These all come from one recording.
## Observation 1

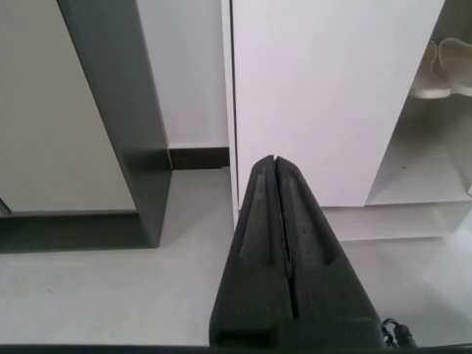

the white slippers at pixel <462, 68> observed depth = 61.8 cm.
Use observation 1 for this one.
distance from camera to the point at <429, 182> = 75.0 cm.
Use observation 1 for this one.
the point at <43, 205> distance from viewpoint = 69.0 cm.
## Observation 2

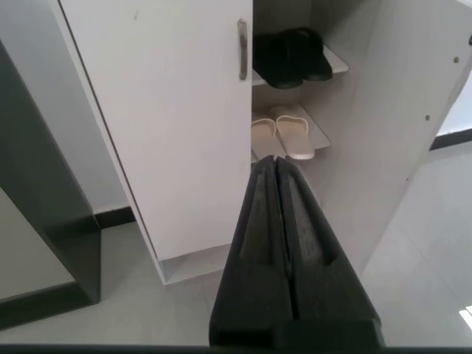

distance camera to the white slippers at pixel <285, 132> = 92.8 cm.
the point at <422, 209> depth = 122.0 cm.
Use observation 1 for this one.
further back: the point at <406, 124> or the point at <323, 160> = The point at <406, 124>.
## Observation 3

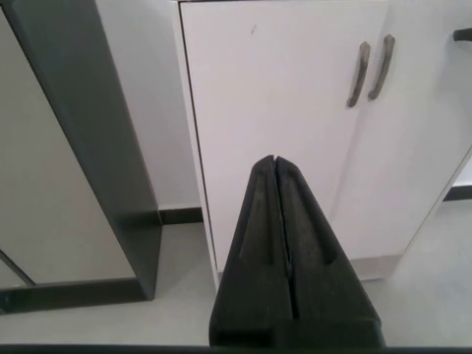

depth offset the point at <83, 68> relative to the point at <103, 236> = -14.2 cm.
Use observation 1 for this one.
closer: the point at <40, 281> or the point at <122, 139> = The point at <122, 139>.
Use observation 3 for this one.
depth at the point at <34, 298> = 96.2 cm.
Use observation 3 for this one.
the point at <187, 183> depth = 108.8 cm.
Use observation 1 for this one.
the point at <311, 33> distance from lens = 44.4 cm.
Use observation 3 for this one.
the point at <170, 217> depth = 119.2 cm.
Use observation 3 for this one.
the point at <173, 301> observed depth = 101.5 cm.
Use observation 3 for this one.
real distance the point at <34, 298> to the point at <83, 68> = 73.5 cm.
